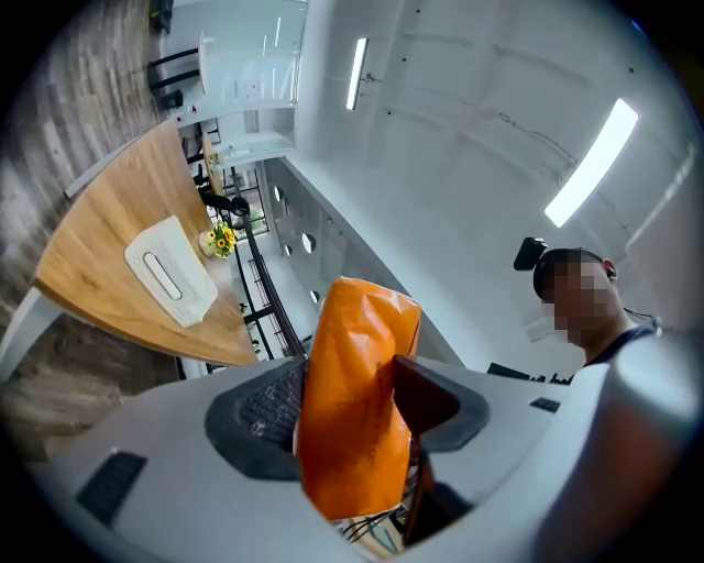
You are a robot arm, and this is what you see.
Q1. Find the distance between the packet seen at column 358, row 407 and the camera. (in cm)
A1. 8.4 cm, roughly.

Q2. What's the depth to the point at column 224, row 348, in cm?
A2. The depth is 51.9 cm.

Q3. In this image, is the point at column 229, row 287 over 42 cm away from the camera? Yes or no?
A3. yes

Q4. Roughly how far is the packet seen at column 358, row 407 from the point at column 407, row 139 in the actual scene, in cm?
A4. Straight line: 355.8 cm.

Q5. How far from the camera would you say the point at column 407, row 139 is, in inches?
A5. The depth is 92.6 in.

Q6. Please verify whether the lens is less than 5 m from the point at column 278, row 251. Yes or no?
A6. no

